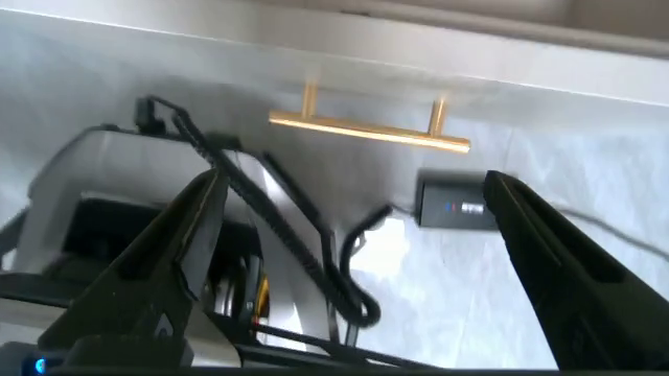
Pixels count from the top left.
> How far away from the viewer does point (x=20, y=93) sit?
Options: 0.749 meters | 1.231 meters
0.749 meters
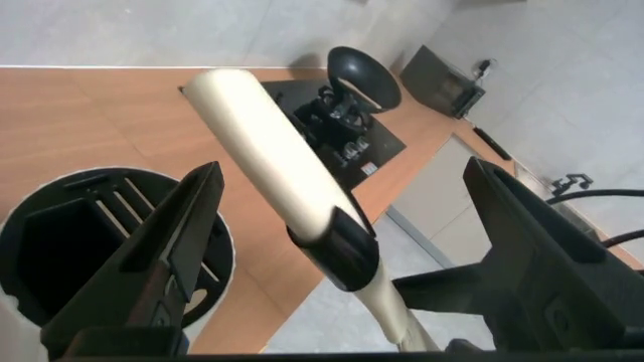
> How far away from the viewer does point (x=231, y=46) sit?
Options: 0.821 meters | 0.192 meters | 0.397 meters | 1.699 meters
0.821 meters
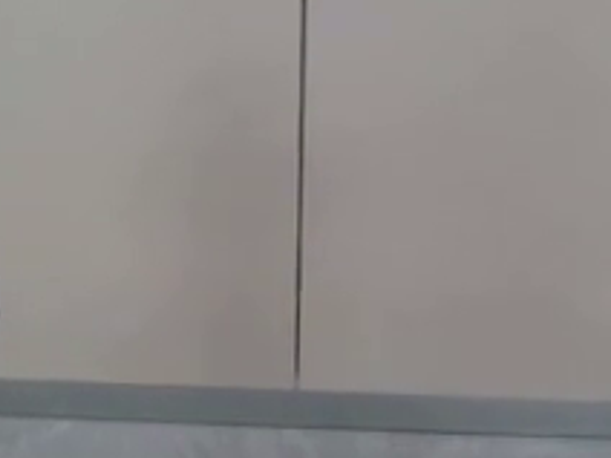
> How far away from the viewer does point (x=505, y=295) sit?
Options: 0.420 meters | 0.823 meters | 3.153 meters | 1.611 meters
0.823 meters
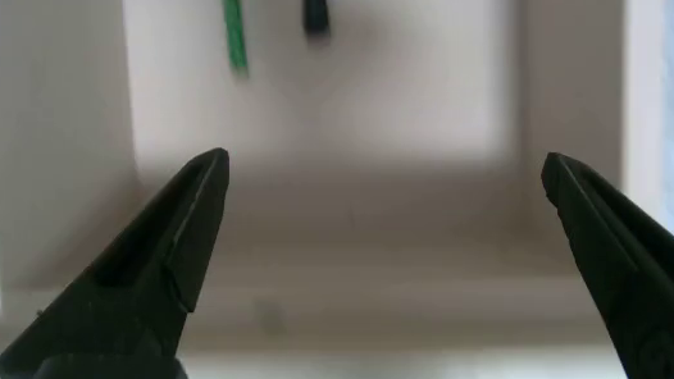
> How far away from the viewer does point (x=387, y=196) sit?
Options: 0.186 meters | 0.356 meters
0.356 meters
